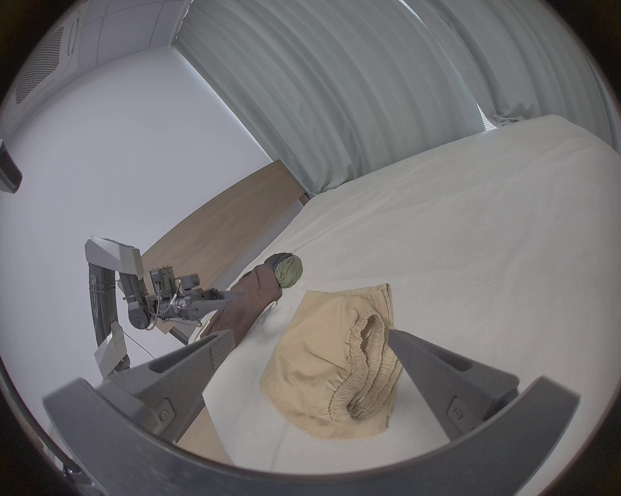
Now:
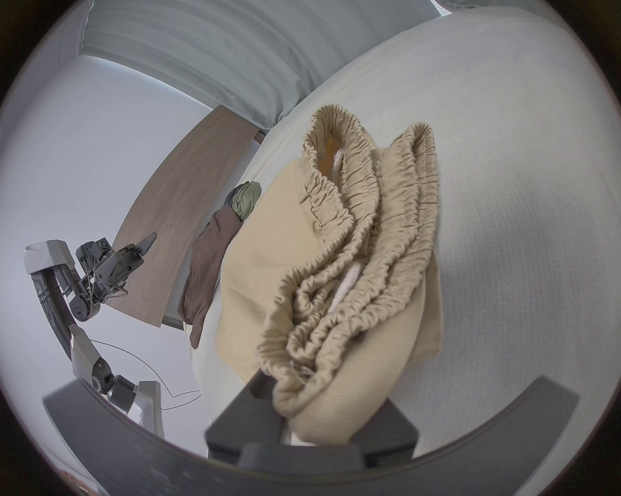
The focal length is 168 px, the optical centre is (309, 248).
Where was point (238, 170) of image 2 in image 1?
[279, 224]
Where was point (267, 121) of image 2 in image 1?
[314, 187]
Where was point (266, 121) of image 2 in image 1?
[313, 187]
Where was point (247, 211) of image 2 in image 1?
[288, 284]
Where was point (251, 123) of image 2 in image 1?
[300, 184]
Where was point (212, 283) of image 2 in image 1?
[245, 329]
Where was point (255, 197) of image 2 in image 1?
[298, 275]
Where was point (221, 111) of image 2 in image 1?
[278, 166]
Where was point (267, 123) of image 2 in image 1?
[313, 188]
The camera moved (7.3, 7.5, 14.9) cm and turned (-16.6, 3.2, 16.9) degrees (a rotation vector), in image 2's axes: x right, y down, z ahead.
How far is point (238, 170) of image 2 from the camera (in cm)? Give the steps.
Match in image 1: (279, 224)
Lens distortion: too large to triangulate
Estimated depth ≈ 103.9 cm
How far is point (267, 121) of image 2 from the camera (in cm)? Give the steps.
Match in image 1: (314, 187)
Lens distortion: too large to triangulate
Estimated depth ≈ 107.5 cm
